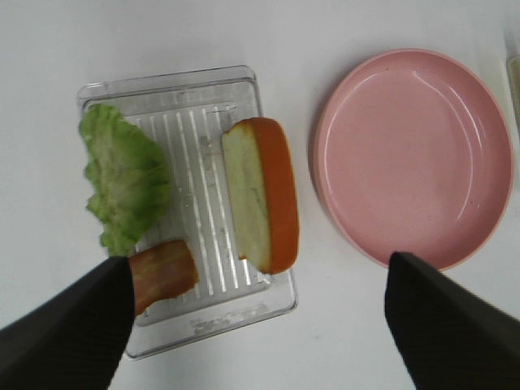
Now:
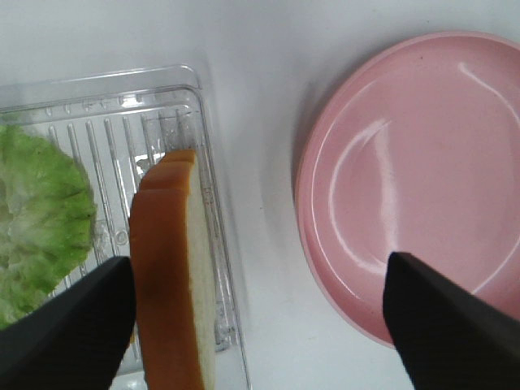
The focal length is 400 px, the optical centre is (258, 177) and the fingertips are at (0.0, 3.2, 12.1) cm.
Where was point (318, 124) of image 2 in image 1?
[325, 116]
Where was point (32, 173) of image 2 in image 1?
[127, 150]
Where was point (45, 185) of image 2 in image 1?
[136, 159]
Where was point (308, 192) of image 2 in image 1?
[322, 163]
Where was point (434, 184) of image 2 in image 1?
[403, 156]
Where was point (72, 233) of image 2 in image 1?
[153, 196]
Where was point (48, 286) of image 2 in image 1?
[134, 238]
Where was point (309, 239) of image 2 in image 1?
[328, 197]
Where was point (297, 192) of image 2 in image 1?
[313, 167]
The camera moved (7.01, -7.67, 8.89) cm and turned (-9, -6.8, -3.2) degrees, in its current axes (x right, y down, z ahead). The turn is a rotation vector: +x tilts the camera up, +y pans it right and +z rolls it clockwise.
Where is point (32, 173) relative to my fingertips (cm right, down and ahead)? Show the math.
Same point in image 1: (127, 150)
Lens distortion: small
Corrected for the turn = (127, 150) rotated by (9, 6.8, 3.2) degrees = (179, 81)
Disparity in x = 179 - 32 = 147 px
Pixels from centre = 179 - 258 = -79 px
Depth = (focal length * move right - pixels from centre * move ahead) / disparity = (400 * 7.01 - (-79) * 8.89) / 147 = (2804 - (-702.31)) / 147 = 3506.31 / 147 = 23.9 cm
Right of the camera ~ -13.4 cm
Down from the camera ~ -0.2 cm
Offset = (right, down, depth) - fingertips = (-13.4, -0.2, 23.9) - (0.0, 3.2, 12.1) = (-13.4, -3.4, 11.8) cm
If I closed now, would that point be between the fingertips? no
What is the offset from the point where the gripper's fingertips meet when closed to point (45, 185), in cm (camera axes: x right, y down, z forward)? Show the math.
Same point in image 1: (136, 159)
Lens distortion: small
Corrected for the turn = (136, 159) rotated by (9, 6.8, 3.2) degrees = (187, 91)
Disparity in x = 187 - 45 = 142 px
Pixels from centre = 187 - 258 = -71 px
Depth = (focal length * move right - pixels from centre * move ahead) / disparity = (400 * 7.01 - (-71) * 8.89) / 142 = (2804 - (-631.19)) / 142 = 3435.19 / 142 = 24.2 cm
Right of the camera ~ -12.7 cm
Down from the camera ~ 0.5 cm
Offset = (right, down, depth) - fingertips = (-12.7, 0.5, 24.2) - (0.0, 3.2, 12.1) = (-12.7, -2.7, 12.1) cm
If I closed now, would that point be between the fingertips? no
